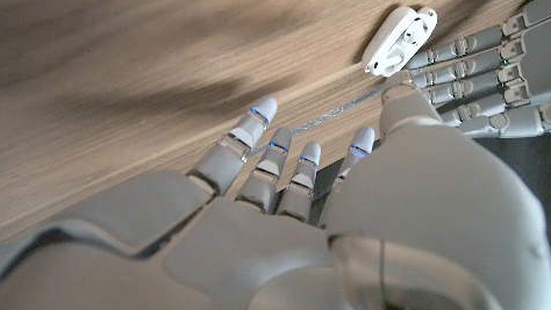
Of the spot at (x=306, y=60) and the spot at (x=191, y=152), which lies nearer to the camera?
The spot at (x=306, y=60)

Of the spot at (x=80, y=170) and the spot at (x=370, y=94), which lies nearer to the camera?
The spot at (x=80, y=170)

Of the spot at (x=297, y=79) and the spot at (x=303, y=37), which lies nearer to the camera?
The spot at (x=303, y=37)

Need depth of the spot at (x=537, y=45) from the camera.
20.5 cm

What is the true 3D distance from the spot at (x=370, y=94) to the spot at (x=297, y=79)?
14.5 cm

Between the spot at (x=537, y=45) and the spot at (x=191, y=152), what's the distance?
33.3 cm

